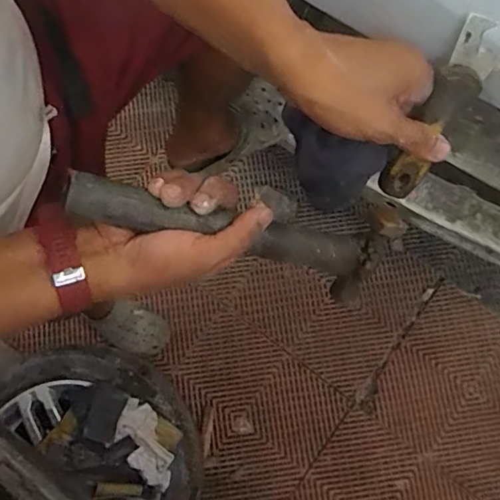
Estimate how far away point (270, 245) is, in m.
0.38
